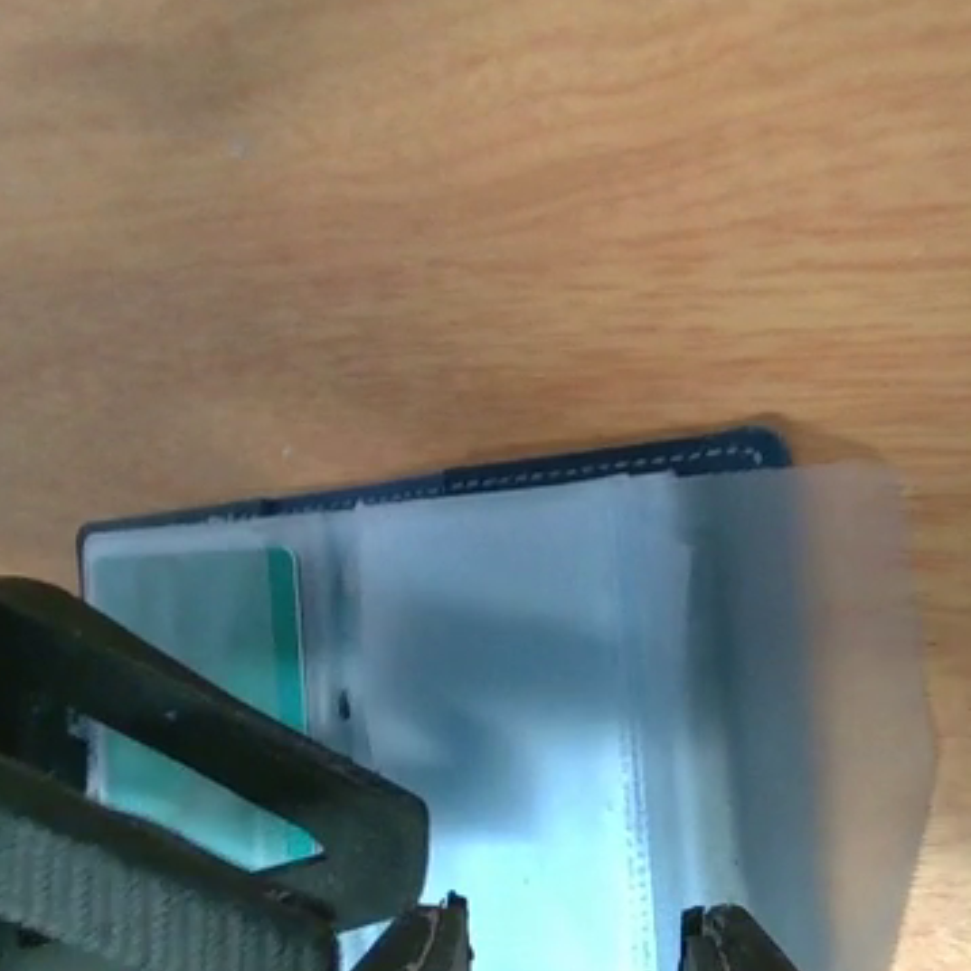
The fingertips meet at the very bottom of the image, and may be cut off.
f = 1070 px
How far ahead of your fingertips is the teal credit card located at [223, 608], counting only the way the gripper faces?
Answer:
10.3 cm
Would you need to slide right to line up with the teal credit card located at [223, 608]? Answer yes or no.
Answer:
no
